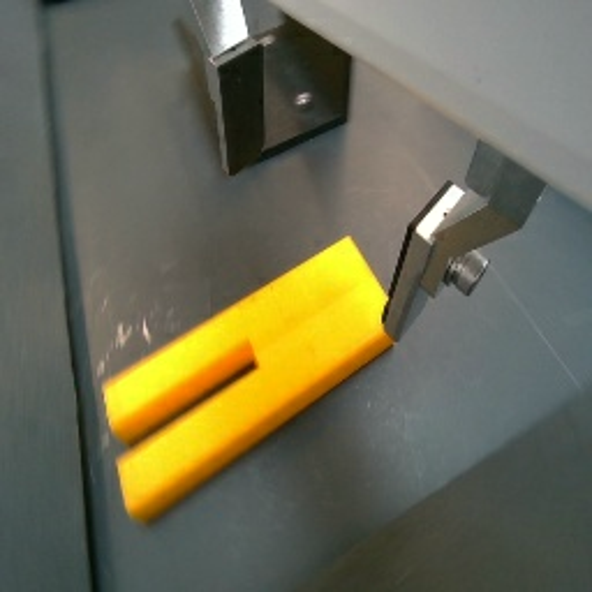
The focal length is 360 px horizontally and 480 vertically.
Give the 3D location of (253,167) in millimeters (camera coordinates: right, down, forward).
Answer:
(-27, -75, 277)

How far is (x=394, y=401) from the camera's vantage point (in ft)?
0.64

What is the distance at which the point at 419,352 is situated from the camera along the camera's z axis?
8.11 inches

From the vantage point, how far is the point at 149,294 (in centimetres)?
23.1

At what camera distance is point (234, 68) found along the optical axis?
133mm

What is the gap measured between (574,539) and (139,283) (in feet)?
0.77

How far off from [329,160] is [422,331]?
123mm

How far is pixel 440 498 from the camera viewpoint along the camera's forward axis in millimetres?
162

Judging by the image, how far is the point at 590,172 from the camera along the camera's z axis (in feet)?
0.17

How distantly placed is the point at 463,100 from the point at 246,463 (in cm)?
16.0

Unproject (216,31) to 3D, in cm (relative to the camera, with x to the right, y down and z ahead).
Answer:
(-2.6, -7.1, 12.8)

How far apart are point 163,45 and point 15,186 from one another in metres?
0.19

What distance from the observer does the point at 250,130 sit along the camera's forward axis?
0.495 feet

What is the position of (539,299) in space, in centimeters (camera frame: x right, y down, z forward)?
(15.2, 0.1, 21.7)

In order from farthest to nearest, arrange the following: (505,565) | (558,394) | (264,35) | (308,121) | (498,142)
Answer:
(264,35) → (308,121) → (558,394) → (505,565) → (498,142)

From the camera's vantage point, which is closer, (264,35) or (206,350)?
(206,350)

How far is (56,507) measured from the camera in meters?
0.16

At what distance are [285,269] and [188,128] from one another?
13.9 cm

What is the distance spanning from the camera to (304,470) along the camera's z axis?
18.2 centimetres

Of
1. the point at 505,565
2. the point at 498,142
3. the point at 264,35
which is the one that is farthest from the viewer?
the point at 264,35

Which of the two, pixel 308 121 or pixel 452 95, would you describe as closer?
pixel 452 95

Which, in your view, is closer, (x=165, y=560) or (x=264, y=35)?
(x=165, y=560)

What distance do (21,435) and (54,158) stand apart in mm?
195
